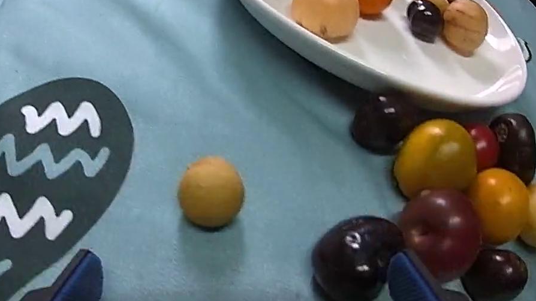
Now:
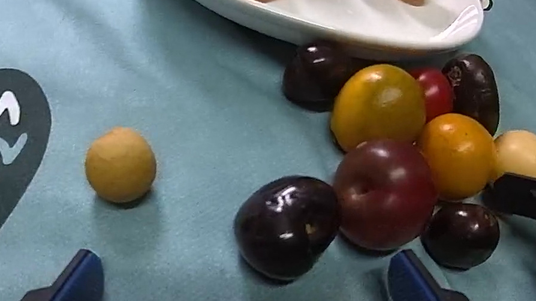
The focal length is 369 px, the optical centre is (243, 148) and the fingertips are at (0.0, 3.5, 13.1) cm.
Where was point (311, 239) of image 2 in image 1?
[381, 272]
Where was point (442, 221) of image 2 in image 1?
[480, 263]
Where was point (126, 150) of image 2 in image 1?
[223, 181]
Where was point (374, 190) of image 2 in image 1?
[433, 234]
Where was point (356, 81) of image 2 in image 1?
[420, 134]
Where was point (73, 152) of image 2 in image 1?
[158, 173]
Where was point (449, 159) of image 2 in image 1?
[493, 209]
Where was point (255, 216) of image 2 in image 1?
[335, 249]
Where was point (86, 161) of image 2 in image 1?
[181, 186]
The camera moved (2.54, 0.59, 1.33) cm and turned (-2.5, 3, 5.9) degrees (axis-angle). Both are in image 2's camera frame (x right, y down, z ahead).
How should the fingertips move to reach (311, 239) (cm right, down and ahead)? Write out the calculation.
In image 1: (381, 272)
Lens distortion: too large to triangulate
Depth ≈ 10.9 cm
Right of the camera = (x - centre x) · depth / focal length = (311 - 243) · 10.9 / 369 = 2.0 cm
Down from the camera = (y - centre y) · depth / focal length = (239 - 148) · 10.9 / 369 = 2.7 cm
From the fingertips = (right, down, depth) - fingertips = (2.0, 2.7, 10.9) - (0.0, 3.5, 13.1) = (2.0, -0.8, -2.2) cm
Between the fingers? maybe
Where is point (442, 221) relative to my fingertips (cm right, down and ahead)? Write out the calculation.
In image 1: (480, 263)
Lens distortion: too large to triangulate
Depth ≈ 12.5 cm
Right of the camera ≈ 7.6 cm
Down from the camera ≈ 2.8 cm
From the fingertips = (right, down, depth) - fingertips = (7.6, 2.8, 12.5) - (0.0, 3.5, 13.1) = (7.6, -0.7, -0.6) cm
Between the fingers? no
